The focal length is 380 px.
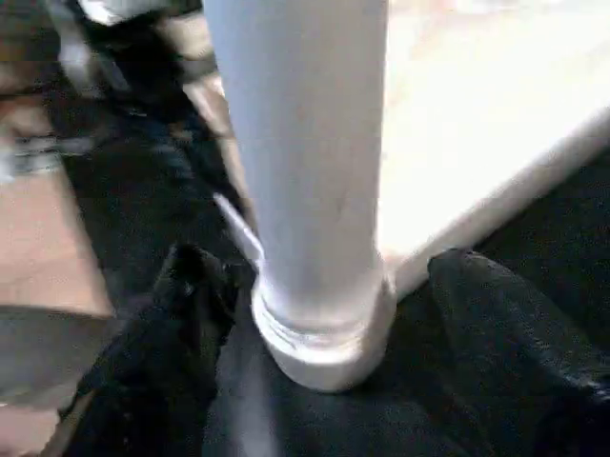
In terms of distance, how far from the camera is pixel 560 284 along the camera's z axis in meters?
0.197

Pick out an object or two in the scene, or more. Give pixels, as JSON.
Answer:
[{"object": "leg", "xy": [305, 143]}]

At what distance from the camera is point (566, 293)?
0.636 feet

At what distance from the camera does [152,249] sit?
233 millimetres

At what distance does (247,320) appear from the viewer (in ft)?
0.645

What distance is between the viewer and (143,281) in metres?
0.218

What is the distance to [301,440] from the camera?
161 millimetres

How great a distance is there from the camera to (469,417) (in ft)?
0.524
